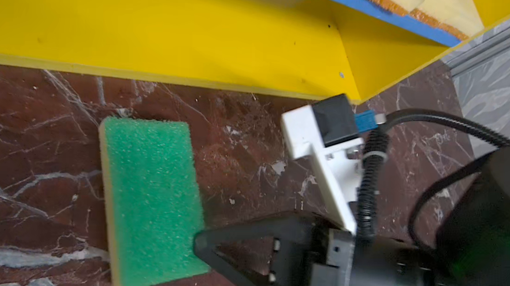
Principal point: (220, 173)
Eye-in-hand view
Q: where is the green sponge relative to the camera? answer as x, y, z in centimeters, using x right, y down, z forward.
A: (-5.0, 1.5, 23.0)
